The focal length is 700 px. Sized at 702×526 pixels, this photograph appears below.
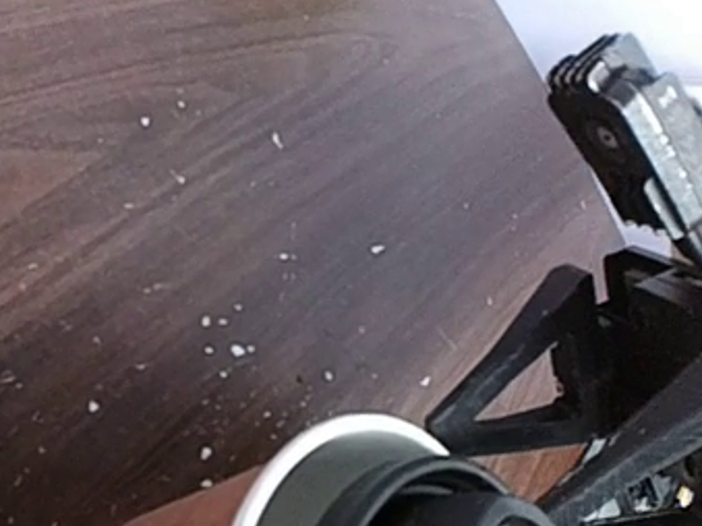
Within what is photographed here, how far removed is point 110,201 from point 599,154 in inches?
6.08

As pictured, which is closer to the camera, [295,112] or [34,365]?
[34,365]

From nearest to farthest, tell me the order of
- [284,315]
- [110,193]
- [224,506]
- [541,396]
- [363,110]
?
1. [224,506]
2. [110,193]
3. [284,315]
4. [363,110]
5. [541,396]

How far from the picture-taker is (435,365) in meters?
0.325

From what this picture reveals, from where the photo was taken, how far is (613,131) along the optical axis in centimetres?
17.6

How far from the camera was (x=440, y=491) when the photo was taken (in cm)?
12.8

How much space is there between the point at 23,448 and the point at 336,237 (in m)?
0.169

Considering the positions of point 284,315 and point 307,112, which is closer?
point 284,315

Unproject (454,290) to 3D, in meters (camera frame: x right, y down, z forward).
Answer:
(0.054, 0.014, 0.362)

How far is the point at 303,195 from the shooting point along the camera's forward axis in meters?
0.298

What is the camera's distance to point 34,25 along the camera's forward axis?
0.733 ft

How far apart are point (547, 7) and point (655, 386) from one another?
50.9 cm

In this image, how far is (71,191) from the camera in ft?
0.695

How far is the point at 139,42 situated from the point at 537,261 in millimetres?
295

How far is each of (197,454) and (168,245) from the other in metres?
0.072

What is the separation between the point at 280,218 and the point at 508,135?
0.871ft

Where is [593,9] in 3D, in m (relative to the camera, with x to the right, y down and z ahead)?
(0.231, -0.247, 0.615)

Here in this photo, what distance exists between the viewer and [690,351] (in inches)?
7.71

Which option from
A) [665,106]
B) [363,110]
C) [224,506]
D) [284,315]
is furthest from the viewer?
[363,110]

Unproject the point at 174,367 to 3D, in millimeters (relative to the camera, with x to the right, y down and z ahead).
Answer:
(-57, 33, 218)

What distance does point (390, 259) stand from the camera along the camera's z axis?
1.073 ft

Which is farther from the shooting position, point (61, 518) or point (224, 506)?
point (61, 518)

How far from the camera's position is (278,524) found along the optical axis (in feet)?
0.373
